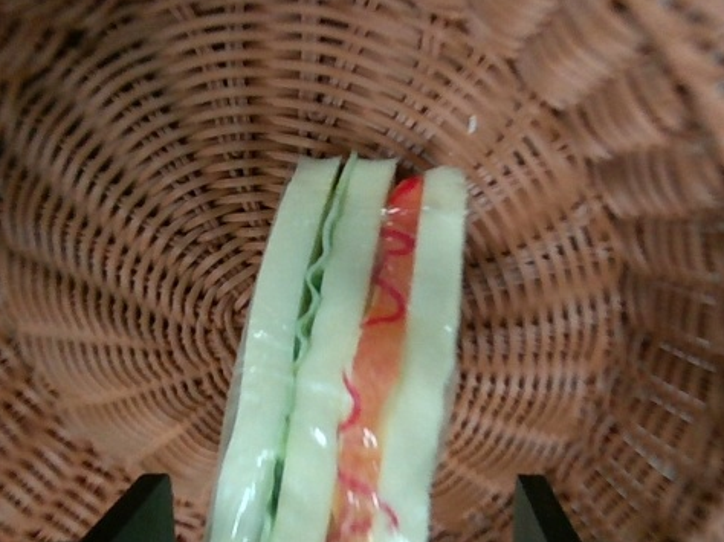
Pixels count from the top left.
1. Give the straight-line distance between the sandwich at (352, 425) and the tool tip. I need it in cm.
3.9 centimetres
